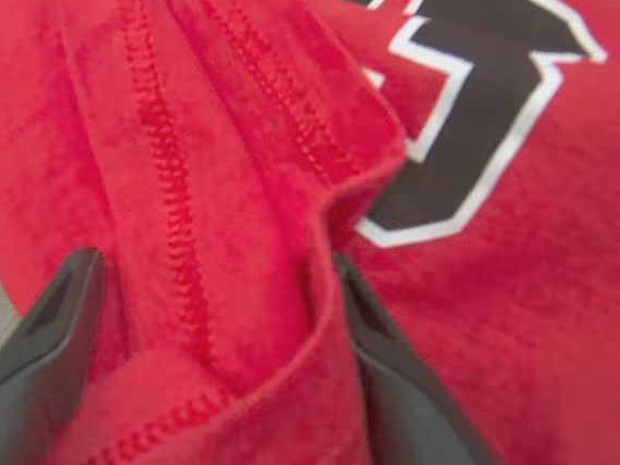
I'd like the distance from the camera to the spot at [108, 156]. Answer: approximately 9.9 cm
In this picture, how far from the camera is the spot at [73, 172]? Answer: approximately 10.4 cm
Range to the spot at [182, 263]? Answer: approximately 9.4 cm
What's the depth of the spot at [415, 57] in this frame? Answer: approximately 10.8 cm
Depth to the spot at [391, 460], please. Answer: approximately 7.6 cm
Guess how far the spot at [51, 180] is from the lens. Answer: approximately 10.4 cm
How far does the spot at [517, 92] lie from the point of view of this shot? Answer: approximately 10.2 cm
